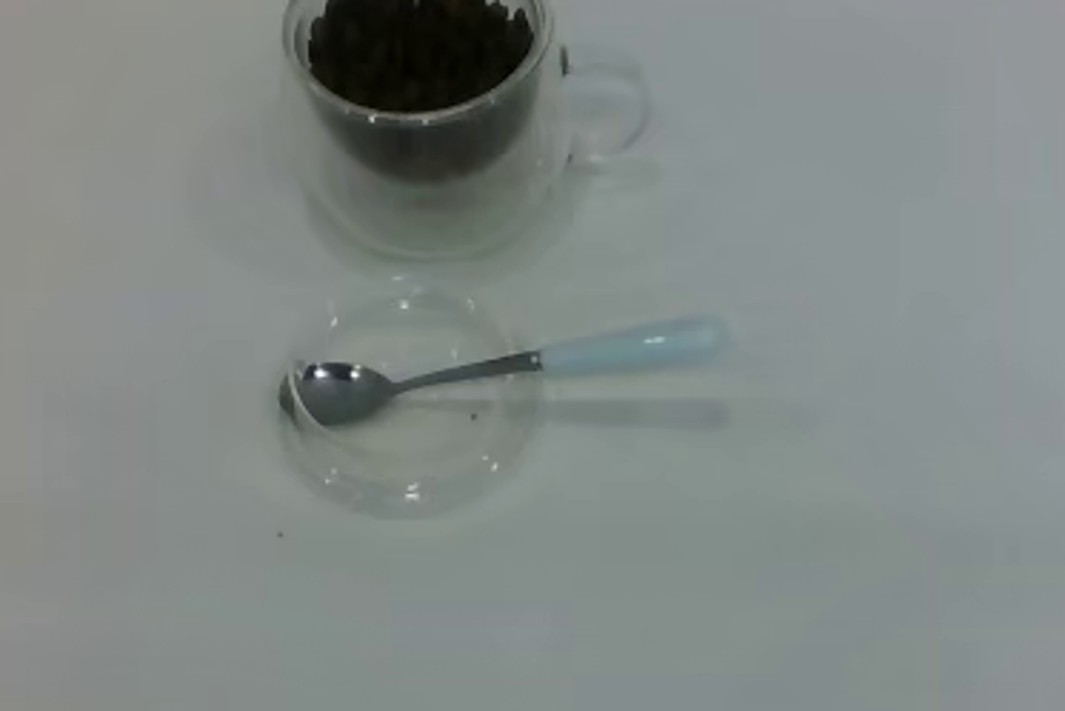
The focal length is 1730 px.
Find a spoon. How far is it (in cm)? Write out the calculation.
Pixel: (341, 392)
Opposite edges: (281, 400), (723, 346)
Span in pixels = √((723 − 281)² + (400 − 346)²) = 445 px
Physical span ≈ 14.6 cm
Distance = focal length × physical span ÷ span in pixels = 1730 × 14.6 ÷ 445 = 56.8 cm
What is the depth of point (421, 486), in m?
0.549
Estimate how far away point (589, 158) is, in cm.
61.8
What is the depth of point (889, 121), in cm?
62.4
